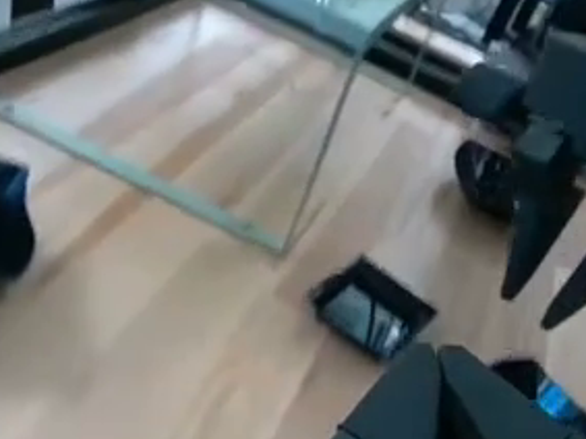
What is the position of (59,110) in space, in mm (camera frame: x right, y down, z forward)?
(-153, -71, 475)

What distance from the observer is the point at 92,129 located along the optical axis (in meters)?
0.469

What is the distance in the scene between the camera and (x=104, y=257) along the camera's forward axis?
379 mm

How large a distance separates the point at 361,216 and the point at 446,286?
8.0cm

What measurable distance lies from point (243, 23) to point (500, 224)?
12.83 inches

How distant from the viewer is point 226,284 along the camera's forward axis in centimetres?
38.8

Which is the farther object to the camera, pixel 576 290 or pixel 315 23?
pixel 315 23

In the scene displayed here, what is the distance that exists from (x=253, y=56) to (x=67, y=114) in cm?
20.8

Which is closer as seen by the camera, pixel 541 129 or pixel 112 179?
pixel 541 129

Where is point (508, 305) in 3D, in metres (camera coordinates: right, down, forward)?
(0.150, 0.059, 0.448)

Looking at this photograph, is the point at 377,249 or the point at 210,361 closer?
the point at 210,361

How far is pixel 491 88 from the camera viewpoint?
13.56 inches

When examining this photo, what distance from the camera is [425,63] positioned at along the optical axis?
2.304ft

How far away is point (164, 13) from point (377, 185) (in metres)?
0.270

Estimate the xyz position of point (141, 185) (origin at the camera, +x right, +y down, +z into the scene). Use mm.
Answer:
(-92, -20, 435)

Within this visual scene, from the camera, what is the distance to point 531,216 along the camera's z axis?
32.8cm

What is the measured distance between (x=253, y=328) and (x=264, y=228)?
8.7 centimetres

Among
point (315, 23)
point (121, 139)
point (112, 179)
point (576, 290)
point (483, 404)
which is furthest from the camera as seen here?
point (121, 139)

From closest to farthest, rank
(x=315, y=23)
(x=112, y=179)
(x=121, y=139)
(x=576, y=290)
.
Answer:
(x=576, y=290) < (x=315, y=23) < (x=112, y=179) < (x=121, y=139)

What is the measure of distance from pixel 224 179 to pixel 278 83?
0.551 ft

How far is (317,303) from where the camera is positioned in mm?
386

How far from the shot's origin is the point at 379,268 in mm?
416

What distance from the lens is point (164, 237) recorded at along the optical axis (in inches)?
15.96
